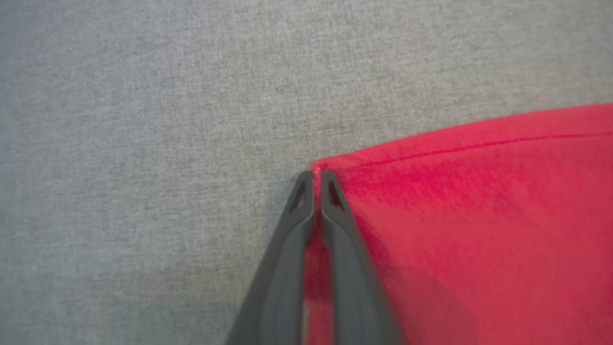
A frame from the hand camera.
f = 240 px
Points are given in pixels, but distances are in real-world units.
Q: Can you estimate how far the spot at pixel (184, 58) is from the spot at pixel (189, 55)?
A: 0.003 m.
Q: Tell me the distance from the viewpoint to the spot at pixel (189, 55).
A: 0.104 m.
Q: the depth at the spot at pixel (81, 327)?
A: 0.097 m.
